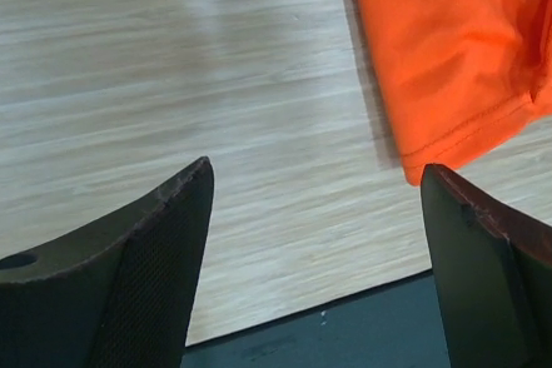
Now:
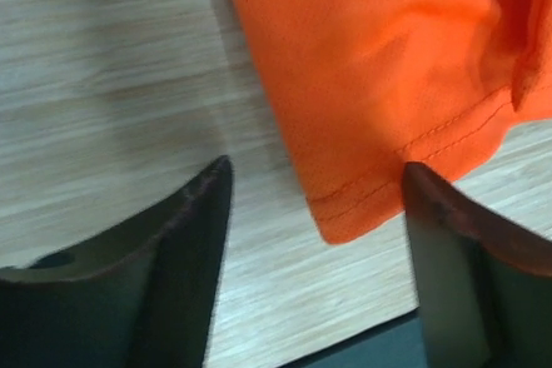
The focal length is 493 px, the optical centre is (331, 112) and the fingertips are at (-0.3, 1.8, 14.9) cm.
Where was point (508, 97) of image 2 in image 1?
[529, 95]
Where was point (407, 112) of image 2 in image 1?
[464, 100]
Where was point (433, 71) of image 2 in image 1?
[479, 76]
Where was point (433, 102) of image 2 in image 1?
[480, 95]
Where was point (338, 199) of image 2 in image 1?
[421, 154]
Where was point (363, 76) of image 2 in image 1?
[436, 77]
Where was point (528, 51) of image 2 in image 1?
[541, 65]
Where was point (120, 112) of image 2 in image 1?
[294, 94]
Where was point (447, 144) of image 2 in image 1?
[489, 123]
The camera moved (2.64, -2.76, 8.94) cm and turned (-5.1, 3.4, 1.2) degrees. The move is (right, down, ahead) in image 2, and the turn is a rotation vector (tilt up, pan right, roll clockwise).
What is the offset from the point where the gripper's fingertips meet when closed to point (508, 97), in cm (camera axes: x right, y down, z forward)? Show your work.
In image 1: (529, 95)
Lens distortion: small
Corrected for the turn = (529, 95) rotated by (5.1, -3.4, -1.2) degrees = (496, 48)
Shift in y = 48 - 97 = -49 px
Pixels from centre = 48 - 112 = -64 px
Depth = (focal length × move down - pixels from centre × move ahead) / shift = (493 × (-2.76) - (-64) × 8.94) / (-49) = (-1360.68 - (-572.16)) / (-49) = -788.52 / (-49) = 16.1 cm
Right of the camera = (x - centre x) × depth / focal length = (508 - 331) × 16.1 / 493 = 5.8 cm
Down from the camera = (y - centre y) × depth / focal length = (97 - 112) × 16.1 / 493 = -0.5 cm
Offset = (right, down, depth) - fingertips = (5.8, -0.5, 16.1) - (-0.3, 1.8, 14.9) = (6.1, -2.3, 1.2) cm
Between the fingers? no
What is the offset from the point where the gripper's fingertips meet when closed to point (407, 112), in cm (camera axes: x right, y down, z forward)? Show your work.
In image 1: (464, 100)
Lens distortion: small
Corrected for the turn = (464, 100) rotated by (5.1, -3.4, -1.2) degrees = (433, 54)
Shift in y = 54 - 112 = -58 px
Pixels from centre = 54 - 112 = -58 px
Depth = (focal length × move down - pixels from centre × move ahead) / shift = (493 × (-2.76) - (-58) × 8.94) / (-58) = (-1360.68 - (-518.52)) / (-58) = -842.16 / (-58) = 14.5 cm
Right of the camera = (x - centre x) × depth / focal length = (407 - 331) × 14.5 / 493 = 2.2 cm
Down from the camera = (y - centre y) × depth / focal length = (112 - 112) × 14.5 / 493 = 0.0 cm
Offset = (right, down, depth) - fingertips = (2.2, 0.0, 14.5) - (-0.3, 1.8, 14.9) = (2.5, -1.8, -0.4) cm
Between the fingers? maybe
